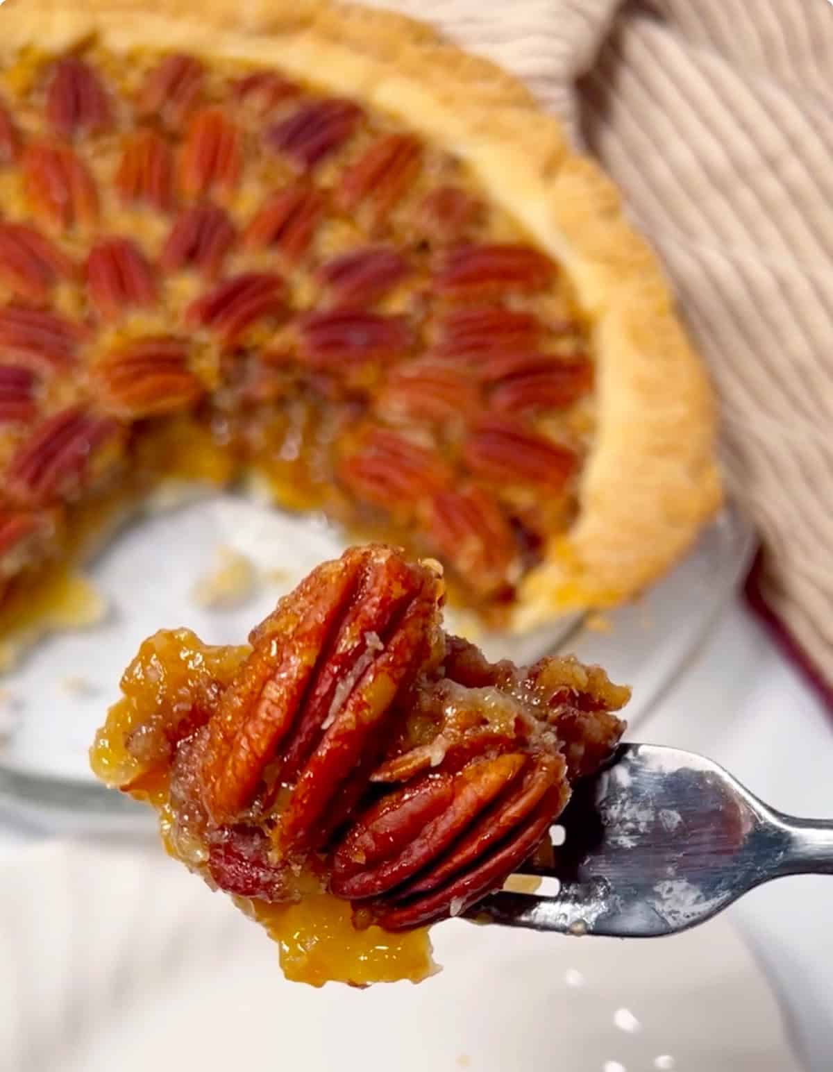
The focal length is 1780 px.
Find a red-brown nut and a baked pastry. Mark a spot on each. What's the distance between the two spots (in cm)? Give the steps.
Red-brown nut: pixel (320, 689), depth ≈ 18.2 cm
Baked pastry: pixel (352, 764), depth ≈ 18.0 cm
Difference across the image ≈ 0.8 cm
Depth difference = 18.2 − 18.0 = 0.2 cm
Straight-line distance = √(difference across the image² + depth difference²) = √(0.8² + 0.2²) = 0.8 cm
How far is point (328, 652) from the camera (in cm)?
18.3
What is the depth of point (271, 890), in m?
0.182
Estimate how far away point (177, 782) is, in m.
0.189
